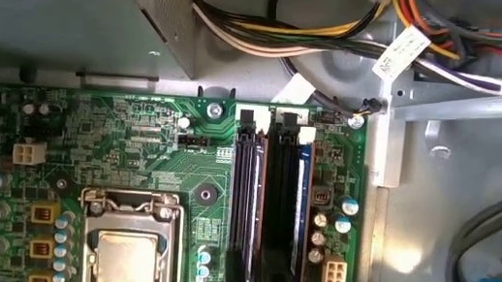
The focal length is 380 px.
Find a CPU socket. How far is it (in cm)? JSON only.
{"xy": [133, 232], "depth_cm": 19.5}
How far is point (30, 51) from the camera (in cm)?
14.5
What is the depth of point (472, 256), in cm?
21.7
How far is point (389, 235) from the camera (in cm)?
21.7
